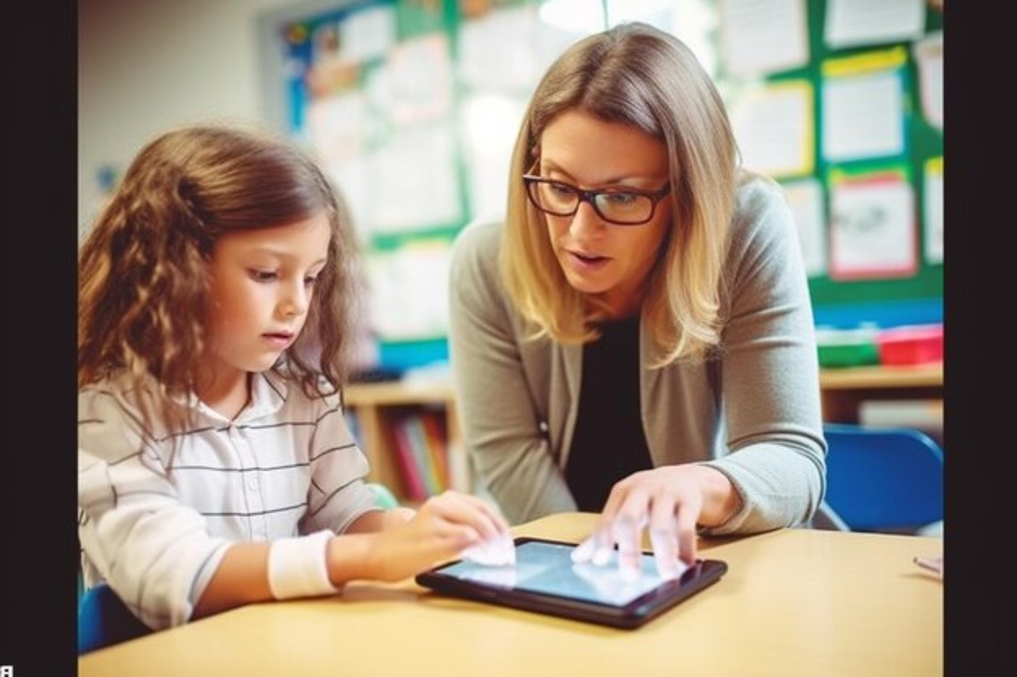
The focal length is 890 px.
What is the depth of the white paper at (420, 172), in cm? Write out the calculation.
Opposite edges: (415, 127), (415, 230)
Real span ≈ 17.3 cm
Span in pixels = 230 - 127 = 103 px
Depth = focal length · real span / span in pixels = 890 · 17.3 / 103 = 149.5 cm
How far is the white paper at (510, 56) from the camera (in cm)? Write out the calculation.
Opposite edges: (457, 37), (578, 37)
Real span ≈ 20.8 cm
Span in pixels = 578 - 457 = 121 px
Depth = focal length · real span / span in pixels = 890 · 20.8 / 121 = 153.0 cm
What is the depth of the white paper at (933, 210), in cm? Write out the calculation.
Opposite edges: (933, 157), (933, 264)
Real span ≈ 21.1 cm
Span in pixels = 264 - 157 = 107 px
Depth = focal length · real span / span in pixels = 890 · 21.1 / 107 = 175.5 cm
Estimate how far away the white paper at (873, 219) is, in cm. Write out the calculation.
Opposite edges: (873, 173), (873, 279)
Real span ≈ 21.7 cm
Span in pixels = 279 - 173 = 106 px
Depth = focal length · real span / span in pixels = 890 · 21.7 / 106 = 182.2 cm
